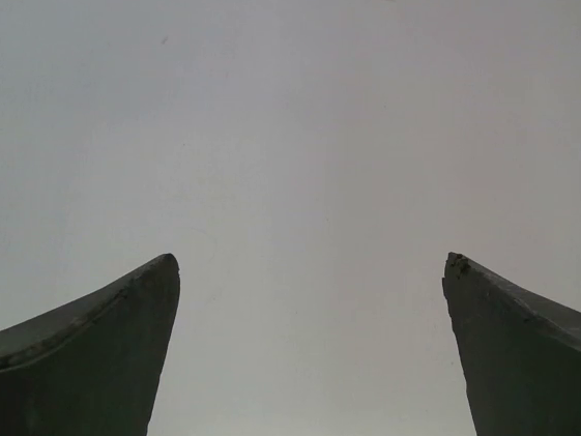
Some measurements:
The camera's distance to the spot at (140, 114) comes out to thirty-nine centimetres.
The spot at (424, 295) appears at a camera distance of thirty-nine centimetres.
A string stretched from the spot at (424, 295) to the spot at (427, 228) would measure six centimetres.
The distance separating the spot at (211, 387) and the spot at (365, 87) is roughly thirty centimetres.
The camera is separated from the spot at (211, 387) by thirty-six centimetres.
